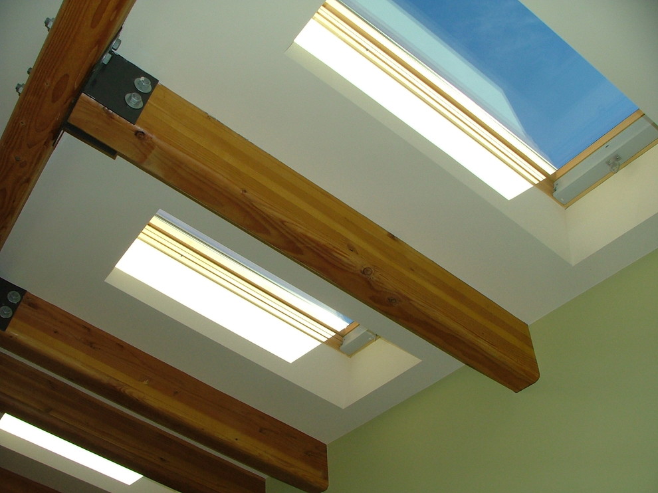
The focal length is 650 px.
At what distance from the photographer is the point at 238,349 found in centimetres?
290

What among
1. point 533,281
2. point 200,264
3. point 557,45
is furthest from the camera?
point 200,264

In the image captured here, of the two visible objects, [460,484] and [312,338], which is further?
[312,338]

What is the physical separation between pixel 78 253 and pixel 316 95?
122 cm

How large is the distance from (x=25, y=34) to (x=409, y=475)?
2234mm

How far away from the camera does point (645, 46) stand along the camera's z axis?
66.8 inches

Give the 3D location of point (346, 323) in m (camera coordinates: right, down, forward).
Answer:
(0.08, 0.36, 3.07)

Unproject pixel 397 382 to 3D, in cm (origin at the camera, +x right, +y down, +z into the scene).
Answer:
(31, 61, 291)

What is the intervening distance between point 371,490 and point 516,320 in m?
1.08

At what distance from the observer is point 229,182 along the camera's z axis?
197 centimetres

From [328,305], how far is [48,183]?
45.4 inches

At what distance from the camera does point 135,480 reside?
171 inches

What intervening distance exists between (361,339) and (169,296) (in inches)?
35.8

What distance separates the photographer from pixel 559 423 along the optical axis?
229 cm

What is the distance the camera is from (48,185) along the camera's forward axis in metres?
2.33

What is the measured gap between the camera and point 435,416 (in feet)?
9.25

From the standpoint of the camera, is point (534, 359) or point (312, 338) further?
point (312, 338)

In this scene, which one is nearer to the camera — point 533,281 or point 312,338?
point 533,281

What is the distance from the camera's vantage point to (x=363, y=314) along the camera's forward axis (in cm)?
266

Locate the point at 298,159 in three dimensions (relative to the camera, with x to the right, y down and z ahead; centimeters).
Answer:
(-10, -29, 216)

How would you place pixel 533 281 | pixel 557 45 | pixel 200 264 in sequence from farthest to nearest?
pixel 200 264 → pixel 533 281 → pixel 557 45

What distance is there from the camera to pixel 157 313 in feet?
9.10

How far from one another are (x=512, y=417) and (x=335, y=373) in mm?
939
